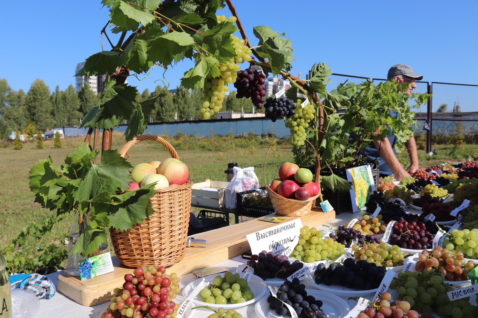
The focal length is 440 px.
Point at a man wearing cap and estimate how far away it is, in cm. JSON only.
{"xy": [390, 141], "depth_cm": 314.5}
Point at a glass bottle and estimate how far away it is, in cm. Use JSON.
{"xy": [71, 244], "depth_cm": 136.7}
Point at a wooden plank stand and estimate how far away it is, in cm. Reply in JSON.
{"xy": [190, 263], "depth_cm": 146.7}
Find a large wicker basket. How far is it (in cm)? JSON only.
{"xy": [159, 225], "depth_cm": 134.2}
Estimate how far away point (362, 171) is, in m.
2.305
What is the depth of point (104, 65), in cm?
120.0
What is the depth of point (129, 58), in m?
1.113
